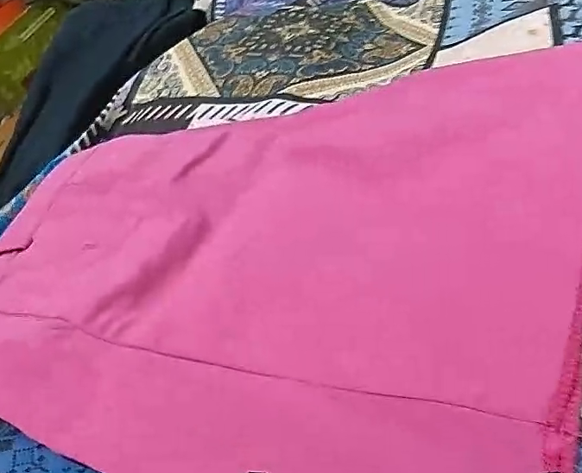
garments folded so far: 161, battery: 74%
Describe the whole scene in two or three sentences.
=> A piece of bright pink fabric with a long seam lies spread across most of the view. Under and behind it is a multicoloured patterned cloth, with a dark piece of fabric toward the upper left. No gripper fingers are clearly visible.
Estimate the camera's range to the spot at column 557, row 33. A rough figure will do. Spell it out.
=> Twenty-nine centimetres
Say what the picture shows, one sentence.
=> A pink piece of fabric laid out over a colourful patterned cloth, with some darker fabric behind it.
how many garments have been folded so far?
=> 161 garments
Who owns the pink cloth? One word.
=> Unknown
